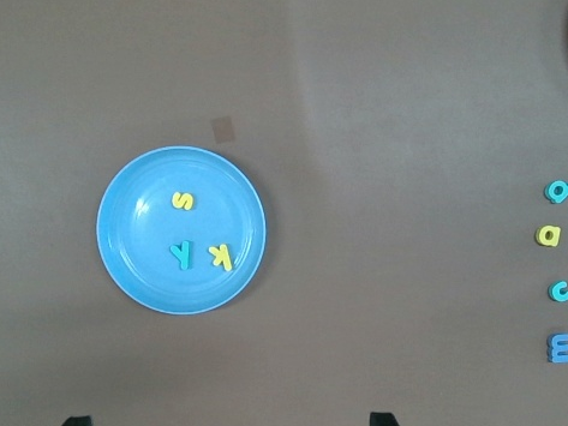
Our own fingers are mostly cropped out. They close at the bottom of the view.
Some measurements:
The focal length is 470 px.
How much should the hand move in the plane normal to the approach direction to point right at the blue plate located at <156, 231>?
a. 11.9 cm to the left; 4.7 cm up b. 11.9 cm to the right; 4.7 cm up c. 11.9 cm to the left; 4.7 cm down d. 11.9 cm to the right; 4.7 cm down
a.
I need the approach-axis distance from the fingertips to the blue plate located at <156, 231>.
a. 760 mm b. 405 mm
b.
